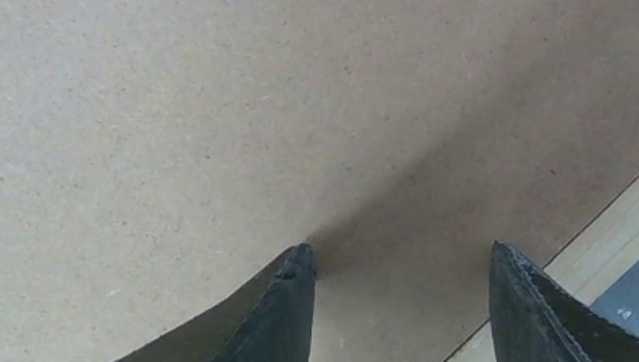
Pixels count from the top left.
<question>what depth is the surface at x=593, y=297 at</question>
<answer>approx. 16.0 cm</answer>
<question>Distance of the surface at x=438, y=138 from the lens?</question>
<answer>approx. 15.2 cm</answer>
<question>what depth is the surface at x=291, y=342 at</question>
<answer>approx. 11.8 cm</answer>
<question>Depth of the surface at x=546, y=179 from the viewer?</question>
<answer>approx. 15.2 cm</answer>
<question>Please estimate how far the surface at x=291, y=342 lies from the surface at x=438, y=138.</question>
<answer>approx. 5.9 cm</answer>
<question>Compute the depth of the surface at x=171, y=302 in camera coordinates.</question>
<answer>approx. 16.9 cm</answer>
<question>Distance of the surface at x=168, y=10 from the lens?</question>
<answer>approx. 15.0 cm</answer>
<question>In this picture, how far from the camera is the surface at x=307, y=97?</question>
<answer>approx. 15.2 cm</answer>
